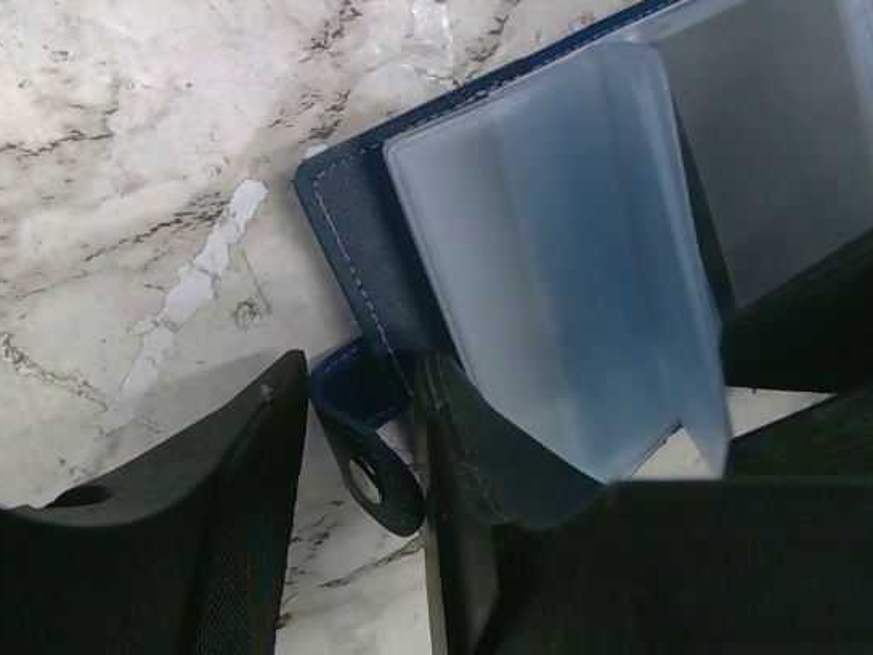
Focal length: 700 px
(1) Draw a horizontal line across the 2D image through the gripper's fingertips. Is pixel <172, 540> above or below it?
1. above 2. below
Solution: 2.
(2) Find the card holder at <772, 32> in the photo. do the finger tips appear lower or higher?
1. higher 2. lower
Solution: 2.
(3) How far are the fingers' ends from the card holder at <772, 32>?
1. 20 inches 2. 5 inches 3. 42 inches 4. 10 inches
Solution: 2.
